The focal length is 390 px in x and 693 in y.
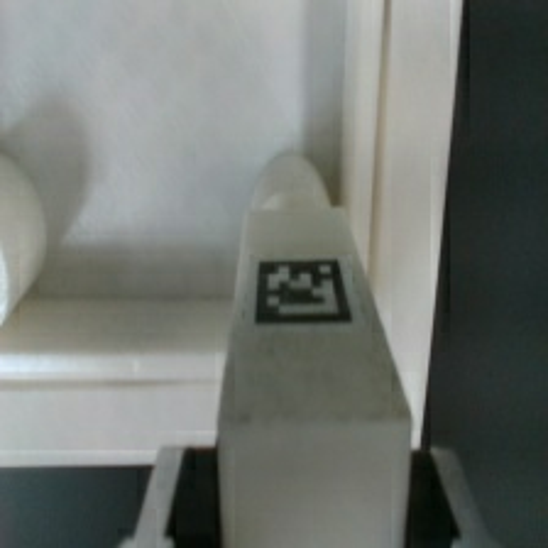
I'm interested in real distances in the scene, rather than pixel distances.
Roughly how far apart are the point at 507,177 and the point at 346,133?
2.74 inches

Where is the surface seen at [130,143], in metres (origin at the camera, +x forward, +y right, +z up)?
(0.151, -0.057, 0.028)

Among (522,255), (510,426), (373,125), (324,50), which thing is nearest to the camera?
(373,125)

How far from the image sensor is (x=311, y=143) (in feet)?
0.495

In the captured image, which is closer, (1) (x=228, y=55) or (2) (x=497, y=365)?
(1) (x=228, y=55)

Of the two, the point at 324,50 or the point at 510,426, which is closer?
the point at 324,50

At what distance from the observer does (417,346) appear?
0.141 meters

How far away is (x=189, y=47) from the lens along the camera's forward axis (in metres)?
0.143

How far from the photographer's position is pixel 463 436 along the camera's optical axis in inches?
7.27

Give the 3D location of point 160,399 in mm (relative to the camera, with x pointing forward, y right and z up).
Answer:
(146, -45, -28)

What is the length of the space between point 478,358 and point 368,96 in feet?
0.322

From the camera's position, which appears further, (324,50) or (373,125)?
(324,50)

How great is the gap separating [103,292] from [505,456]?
0.191 m

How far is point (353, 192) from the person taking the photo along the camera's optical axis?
0.128 metres

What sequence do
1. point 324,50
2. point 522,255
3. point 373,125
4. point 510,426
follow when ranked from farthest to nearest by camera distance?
point 510,426
point 522,255
point 324,50
point 373,125

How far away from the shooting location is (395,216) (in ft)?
0.426

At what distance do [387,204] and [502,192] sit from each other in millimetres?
62

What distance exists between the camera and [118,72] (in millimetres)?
145

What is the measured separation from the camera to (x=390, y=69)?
0.119 meters

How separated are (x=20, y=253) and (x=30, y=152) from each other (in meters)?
0.025

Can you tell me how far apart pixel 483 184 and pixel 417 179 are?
0.048m

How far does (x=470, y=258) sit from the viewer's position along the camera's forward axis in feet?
0.538

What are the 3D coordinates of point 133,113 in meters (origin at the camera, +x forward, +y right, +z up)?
(0.148, -0.055, 0.034)
